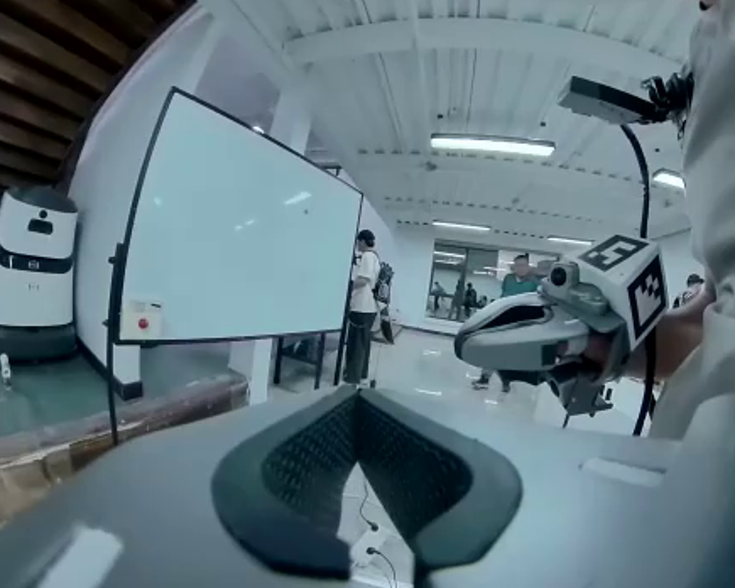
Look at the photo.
point-to-point distance the surface at <326, 201>–the whiteboard seen at <239, 234> (metres) = 0.55
the surface at <462, 255> depth value (metres) = 4.63
